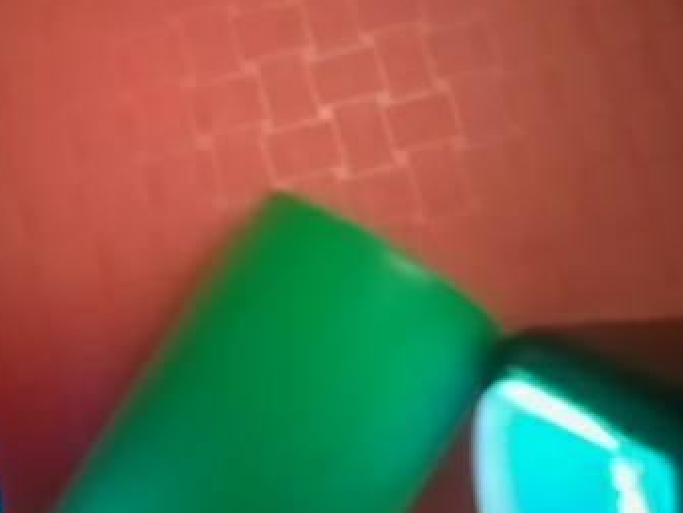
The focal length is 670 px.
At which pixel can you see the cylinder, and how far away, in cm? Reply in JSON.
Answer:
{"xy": [277, 467], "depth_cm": 6.8}

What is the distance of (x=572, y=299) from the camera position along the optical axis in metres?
0.097

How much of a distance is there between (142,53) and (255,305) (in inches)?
1.55

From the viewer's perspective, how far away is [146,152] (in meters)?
0.084

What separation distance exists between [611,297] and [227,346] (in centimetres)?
5.7

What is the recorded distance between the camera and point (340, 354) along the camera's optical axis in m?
0.070

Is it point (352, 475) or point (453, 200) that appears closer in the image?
point (352, 475)

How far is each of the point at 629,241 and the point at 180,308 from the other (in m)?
0.064

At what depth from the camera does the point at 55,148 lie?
82 mm

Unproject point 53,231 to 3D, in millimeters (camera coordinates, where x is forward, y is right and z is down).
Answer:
(81, -36, -3)

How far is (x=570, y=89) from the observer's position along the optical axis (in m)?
0.100

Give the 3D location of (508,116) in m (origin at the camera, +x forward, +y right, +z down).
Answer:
(0.097, 0.024, -0.020)

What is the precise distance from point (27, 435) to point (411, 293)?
49mm

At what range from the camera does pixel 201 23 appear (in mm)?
87

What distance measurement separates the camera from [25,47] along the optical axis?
0.267ft

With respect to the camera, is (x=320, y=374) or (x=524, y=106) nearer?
(x=320, y=374)

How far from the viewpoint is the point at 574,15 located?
0.330 ft

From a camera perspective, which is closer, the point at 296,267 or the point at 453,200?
the point at 296,267
